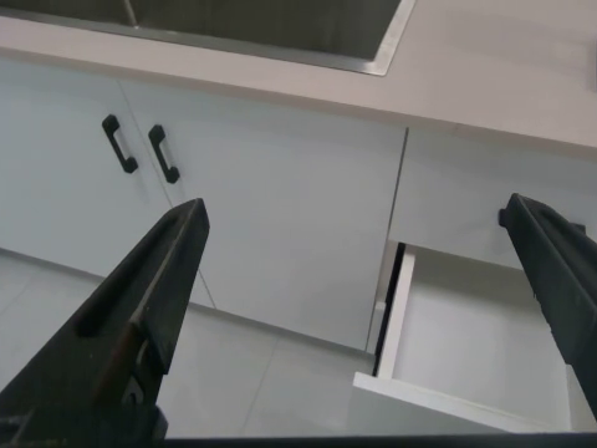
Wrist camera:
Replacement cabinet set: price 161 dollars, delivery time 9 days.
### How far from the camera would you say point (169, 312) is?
About 9.9 cm from the camera.

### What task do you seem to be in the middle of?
I seem to be opening or closing a kitchen drawer.

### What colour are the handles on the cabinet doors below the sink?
The cabinet door handles are black.

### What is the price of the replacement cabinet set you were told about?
The replacement cabinet set costs 161 dollars.

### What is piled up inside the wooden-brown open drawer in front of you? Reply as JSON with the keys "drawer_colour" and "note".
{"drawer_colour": "white", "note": "The open drawer is white, not brown, and the part of it in view looks empty."}

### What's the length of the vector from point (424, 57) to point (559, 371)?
About 55.8 cm, straight-line.

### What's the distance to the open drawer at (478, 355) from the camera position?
It's about 67.7 cm away.

